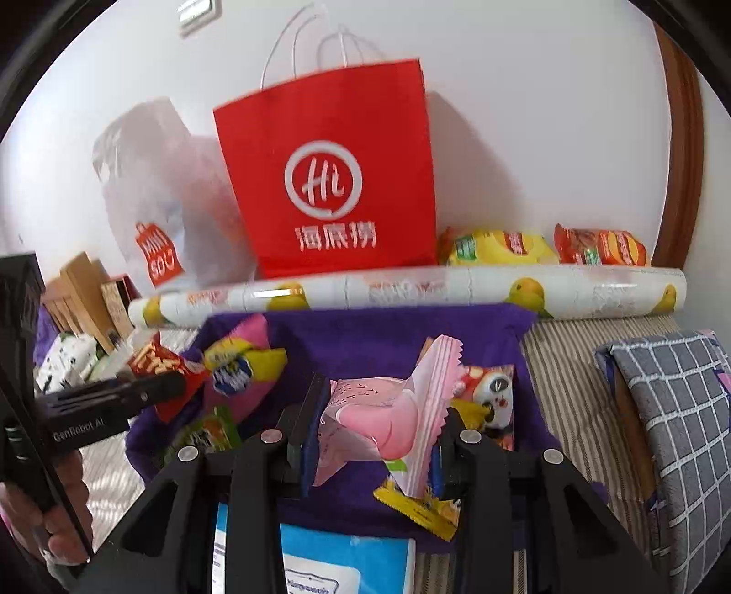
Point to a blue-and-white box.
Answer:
(347,567)

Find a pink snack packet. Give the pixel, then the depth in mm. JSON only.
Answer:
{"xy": [388, 411], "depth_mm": 92}

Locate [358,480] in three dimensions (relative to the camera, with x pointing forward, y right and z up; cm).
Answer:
(17.5, -0.9, -12.2)

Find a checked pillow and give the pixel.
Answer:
(675, 411)

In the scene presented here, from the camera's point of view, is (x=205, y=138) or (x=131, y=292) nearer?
(x=205, y=138)

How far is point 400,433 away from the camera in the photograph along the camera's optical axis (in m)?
0.086

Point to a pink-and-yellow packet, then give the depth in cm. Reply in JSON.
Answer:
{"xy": [242, 366], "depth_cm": 21.4}

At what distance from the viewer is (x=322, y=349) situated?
0.285m

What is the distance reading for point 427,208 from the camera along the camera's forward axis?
27.0 cm

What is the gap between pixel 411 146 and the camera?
23.1 centimetres

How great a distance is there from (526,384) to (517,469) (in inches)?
5.59

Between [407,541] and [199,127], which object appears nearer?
[407,541]

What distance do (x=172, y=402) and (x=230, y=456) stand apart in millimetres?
140

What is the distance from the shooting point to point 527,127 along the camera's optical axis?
28.2 centimetres

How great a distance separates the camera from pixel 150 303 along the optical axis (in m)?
0.334

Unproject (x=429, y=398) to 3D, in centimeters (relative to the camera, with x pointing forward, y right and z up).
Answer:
(8.8, 1.9, -2.9)

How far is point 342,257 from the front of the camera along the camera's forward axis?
0.318m

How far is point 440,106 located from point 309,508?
1.473 ft

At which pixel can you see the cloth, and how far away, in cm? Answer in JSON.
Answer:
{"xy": [374, 334], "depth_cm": 27.8}

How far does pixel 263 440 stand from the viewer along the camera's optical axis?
73 millimetres

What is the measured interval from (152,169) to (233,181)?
0.117 meters
